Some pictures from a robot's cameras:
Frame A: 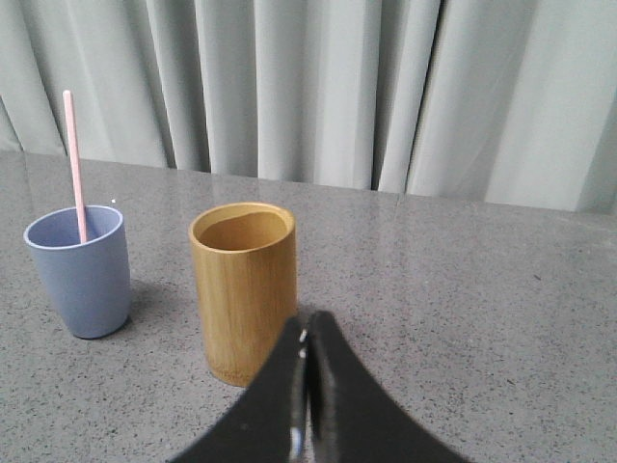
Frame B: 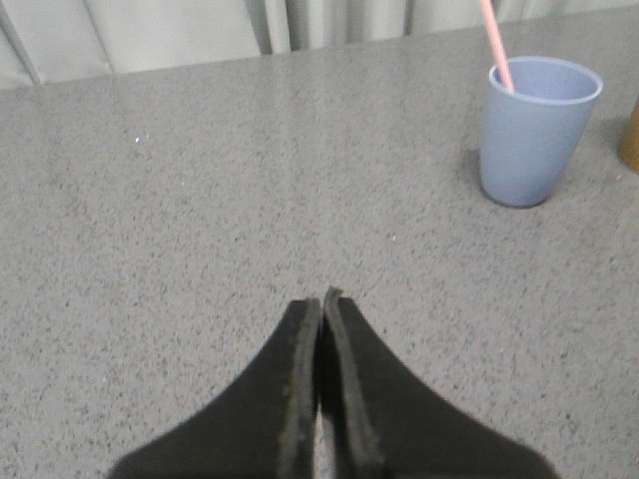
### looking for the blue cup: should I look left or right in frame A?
left

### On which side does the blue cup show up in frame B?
right

